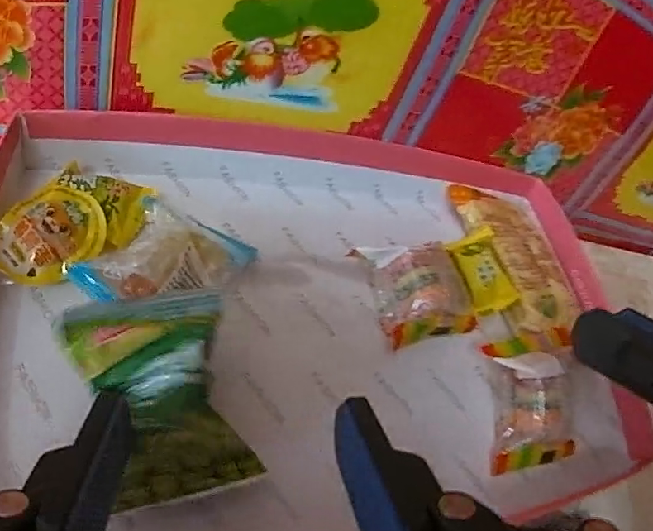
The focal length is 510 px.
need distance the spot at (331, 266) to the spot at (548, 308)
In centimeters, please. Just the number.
10.8
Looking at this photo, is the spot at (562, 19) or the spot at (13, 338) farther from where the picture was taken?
spot at (562, 19)
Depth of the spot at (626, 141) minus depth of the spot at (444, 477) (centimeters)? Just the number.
8.4
